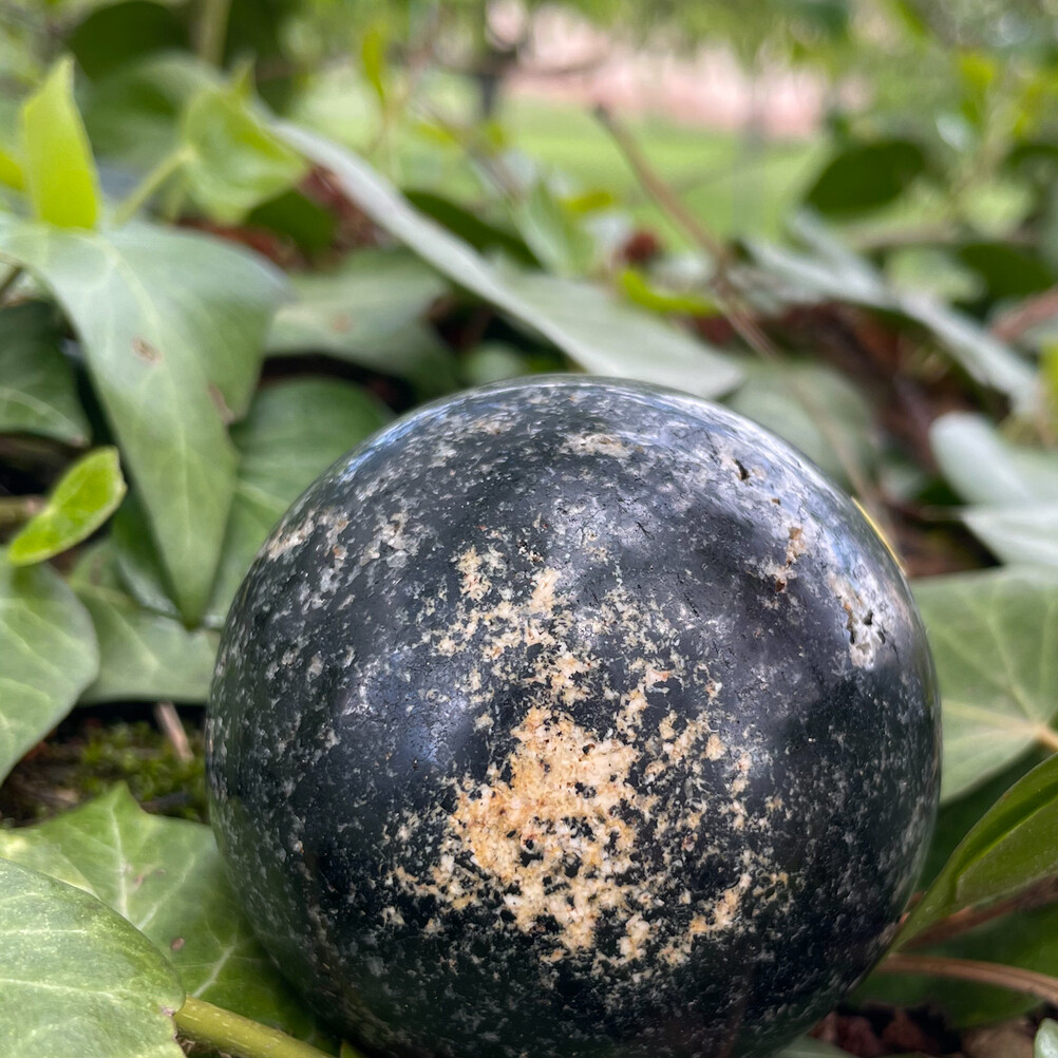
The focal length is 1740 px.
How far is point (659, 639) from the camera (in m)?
0.139
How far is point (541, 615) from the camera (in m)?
0.139
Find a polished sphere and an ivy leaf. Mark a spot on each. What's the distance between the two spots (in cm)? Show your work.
Polished sphere: pixel (570, 744), depth ≈ 13.7 cm
Ivy leaf: pixel (534, 291), depth ≈ 25.6 cm
Gap across the image ≈ 6.8 cm
Depth gap = 25.6 - 13.7 = 11.9 cm
Straight-line distance = √(gap across the image² + depth gap²) = √(6.8² + 11.9²) = 13.7 cm
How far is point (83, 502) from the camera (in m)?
0.182
